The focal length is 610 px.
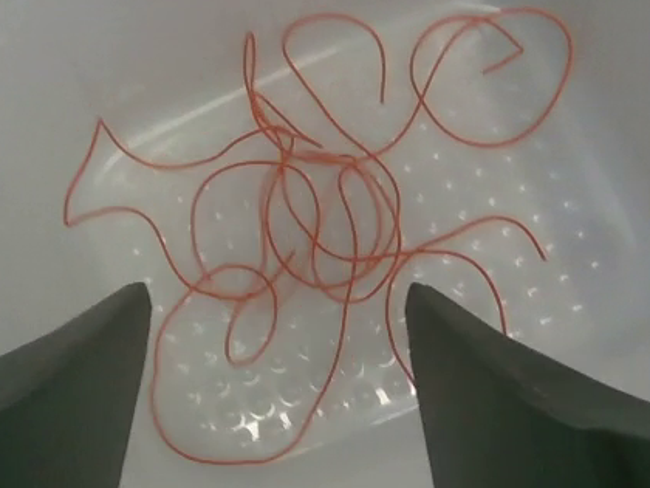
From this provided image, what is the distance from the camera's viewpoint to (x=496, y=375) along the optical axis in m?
0.096

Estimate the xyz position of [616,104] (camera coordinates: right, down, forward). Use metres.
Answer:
(0.150, -0.072, 0.322)

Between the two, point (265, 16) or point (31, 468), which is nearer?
point (31, 468)

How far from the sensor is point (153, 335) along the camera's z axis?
0.342m

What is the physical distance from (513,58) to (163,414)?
0.284m

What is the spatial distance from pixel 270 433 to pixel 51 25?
9.16 inches

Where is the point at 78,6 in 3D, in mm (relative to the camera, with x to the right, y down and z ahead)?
(-105, -101, 248)

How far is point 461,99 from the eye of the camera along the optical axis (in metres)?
0.352

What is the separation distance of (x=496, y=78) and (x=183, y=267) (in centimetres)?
21.0

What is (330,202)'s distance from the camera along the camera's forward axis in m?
0.347

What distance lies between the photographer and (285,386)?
337 mm

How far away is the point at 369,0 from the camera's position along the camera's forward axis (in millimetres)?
337

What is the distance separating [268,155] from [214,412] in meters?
0.150

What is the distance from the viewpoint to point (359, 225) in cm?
34.5

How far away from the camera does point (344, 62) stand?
0.355 meters

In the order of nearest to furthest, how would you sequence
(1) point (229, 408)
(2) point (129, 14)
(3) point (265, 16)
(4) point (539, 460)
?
(4) point (539, 460) → (2) point (129, 14) → (3) point (265, 16) → (1) point (229, 408)

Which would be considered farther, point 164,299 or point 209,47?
point 164,299

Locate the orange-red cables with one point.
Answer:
(308,216)
